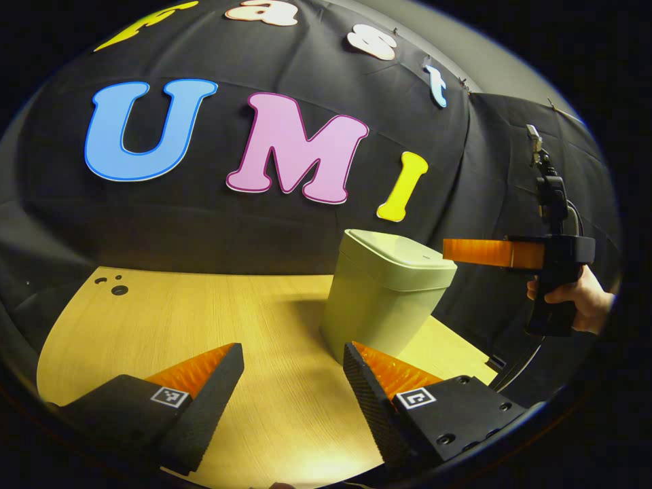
what is distance of the table at pixel (183, 319) to the camera
Use metres. No need to be exact. 0.39 metres
Of the spot at (401, 392) and the bin at pixel (383, 298), which sits deeper in the scene? the bin at pixel (383, 298)
distance camera the lid at pixel (400, 251)
Use metres. No need to be exact. 0.37 metres
